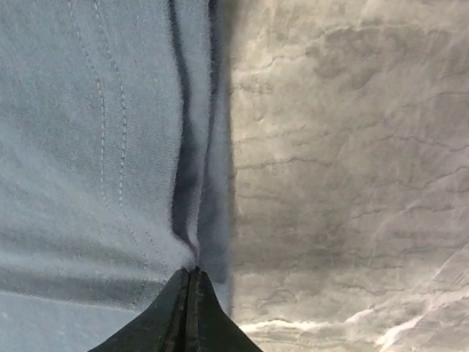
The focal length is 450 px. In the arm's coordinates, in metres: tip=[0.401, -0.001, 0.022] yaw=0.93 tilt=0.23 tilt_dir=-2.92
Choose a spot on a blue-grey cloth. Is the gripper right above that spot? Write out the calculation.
Blue-grey cloth: pixel (31, 124)
Where the gripper would land: (195, 265)
Gap right in the image: about -0.045 m
Gap up in the image: about 0.052 m
Image right, in the arm's axes = (cos(yaw), sin(yaw)) = (cos(0.93), sin(0.93)) = (0.598, 0.802)
Image up, in the arm's axes = (-sin(yaw), cos(yaw)) = (-0.802, 0.598)
Move = gap right * image right + gap up * image up = -0.045 * (0.598, 0.802) + 0.052 * (-0.802, 0.598) = (-0.069, -0.005) m
Target = tip + move = (0.401, -0.001) + (-0.069, -0.005) = (0.332, -0.006) m
Length of the move = sqrt((-0.069)^2 + (-0.005)^2) = 0.069 m
Lined up (within 0.02 m)? 0.069 >= 0.02, so no
